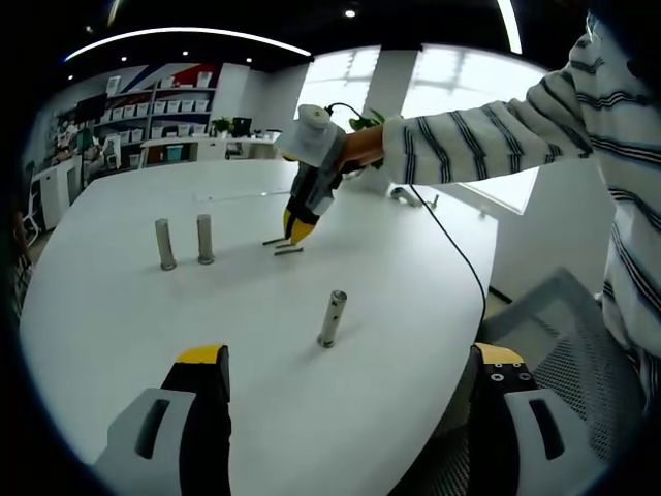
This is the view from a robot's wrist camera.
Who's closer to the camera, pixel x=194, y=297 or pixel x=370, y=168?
pixel x=194, y=297
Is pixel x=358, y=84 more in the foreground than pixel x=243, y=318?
No.
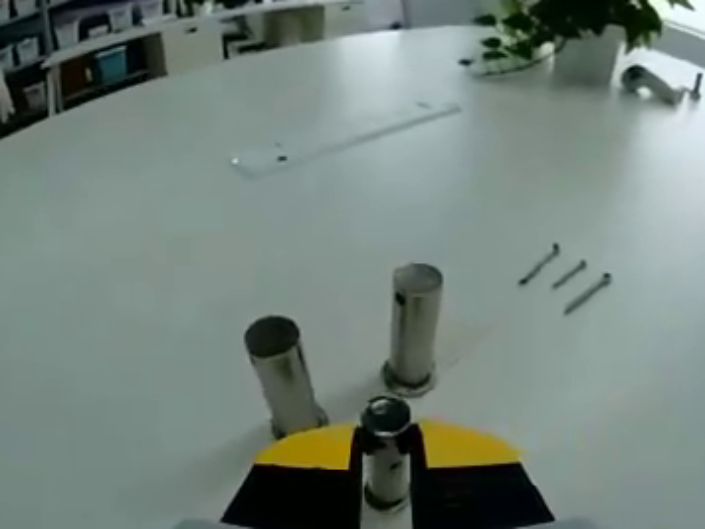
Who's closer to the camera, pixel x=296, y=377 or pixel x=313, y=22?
pixel x=296, y=377
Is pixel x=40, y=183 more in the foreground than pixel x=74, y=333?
No.
